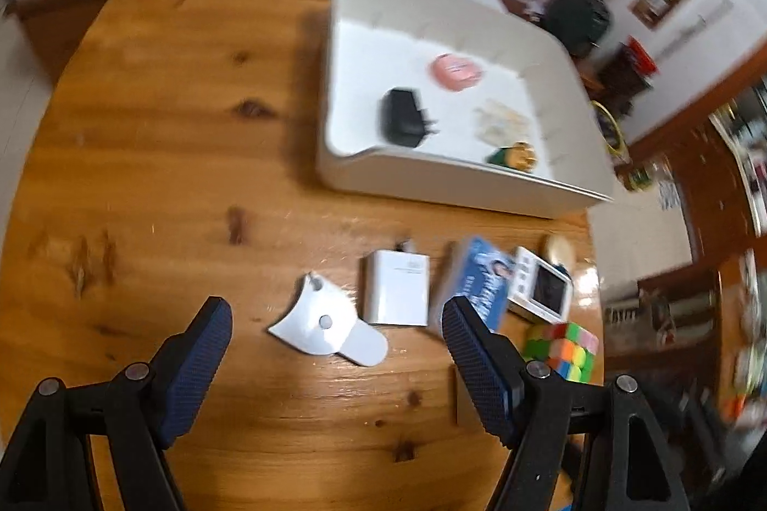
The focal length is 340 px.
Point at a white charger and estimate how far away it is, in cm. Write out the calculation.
Position in the image: (398, 278)
Edges: (395, 324), (398, 251)
Span in the image = sqrt((398 - 395)**2 + (324 - 251)**2) = 73 px
Physical span ~ 5.4 cm
Depth = focal length * physical span / span in the image = 340 * 5.4 / 73 = 25.2 cm
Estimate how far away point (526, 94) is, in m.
0.393
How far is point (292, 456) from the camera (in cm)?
20.1
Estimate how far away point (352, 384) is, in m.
0.229
